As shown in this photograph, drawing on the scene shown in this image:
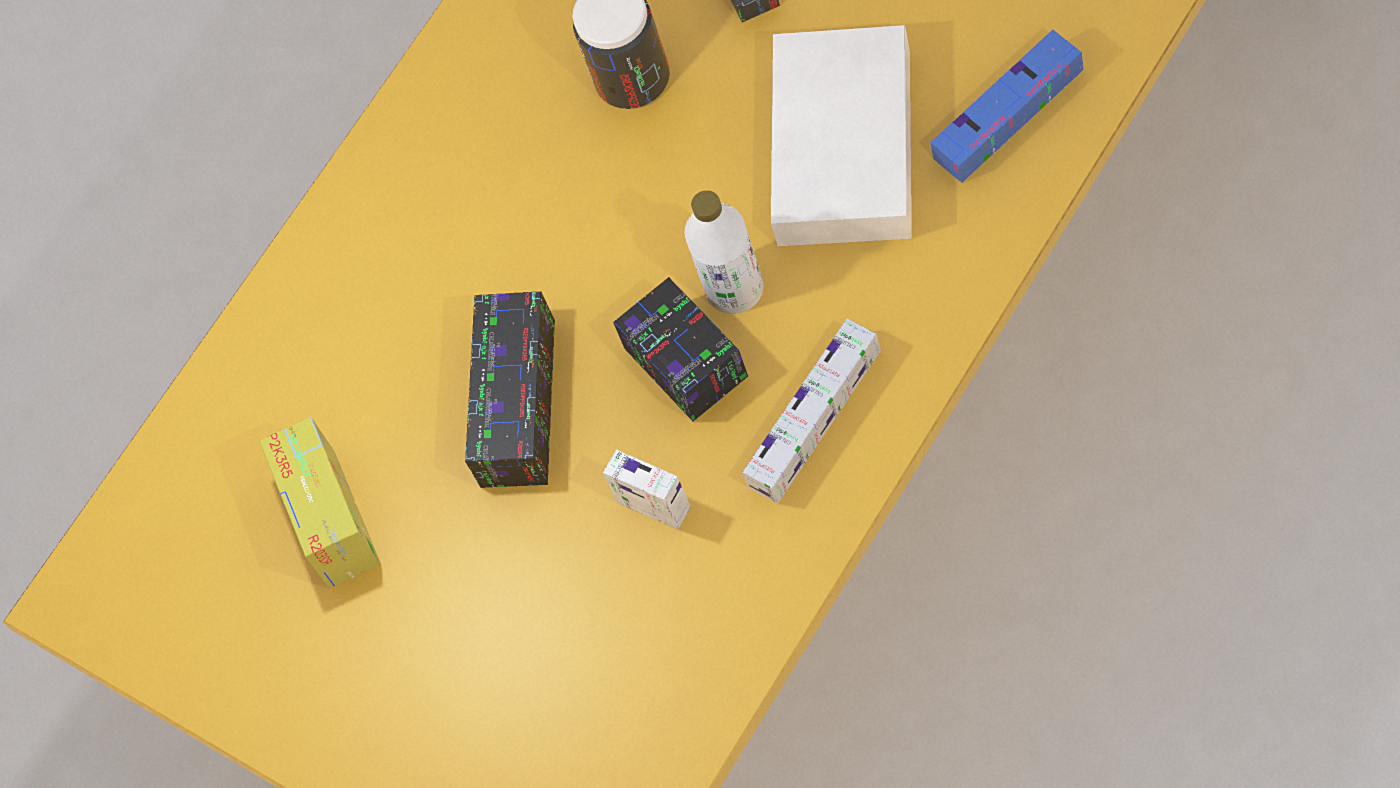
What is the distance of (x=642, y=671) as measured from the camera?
10.216 ft

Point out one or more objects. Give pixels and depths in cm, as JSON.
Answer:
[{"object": "box", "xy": [812, 411], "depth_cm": 315.6}]

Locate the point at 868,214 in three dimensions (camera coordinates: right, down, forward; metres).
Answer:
(0.179, -0.190, 3.228)

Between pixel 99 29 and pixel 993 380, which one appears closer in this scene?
pixel 993 380

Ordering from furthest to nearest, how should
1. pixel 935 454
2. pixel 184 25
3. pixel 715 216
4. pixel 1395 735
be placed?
pixel 184 25 > pixel 935 454 > pixel 1395 735 > pixel 715 216

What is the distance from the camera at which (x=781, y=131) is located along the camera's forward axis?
10.784 feet

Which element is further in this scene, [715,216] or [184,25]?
[184,25]

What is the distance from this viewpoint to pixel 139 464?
3309 millimetres

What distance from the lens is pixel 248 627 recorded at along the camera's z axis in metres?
3.207

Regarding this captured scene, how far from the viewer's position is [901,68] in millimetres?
3295

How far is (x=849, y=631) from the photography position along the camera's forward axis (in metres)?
3.754

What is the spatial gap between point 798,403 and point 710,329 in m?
0.122

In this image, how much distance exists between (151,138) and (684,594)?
1.428 metres

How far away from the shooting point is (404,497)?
3.240 metres

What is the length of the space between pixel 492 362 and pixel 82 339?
1.089m

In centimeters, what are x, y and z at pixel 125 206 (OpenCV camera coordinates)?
(-78.9, -25.8, 418.3)

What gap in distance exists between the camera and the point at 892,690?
12.183 ft

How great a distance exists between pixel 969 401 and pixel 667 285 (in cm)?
75.1
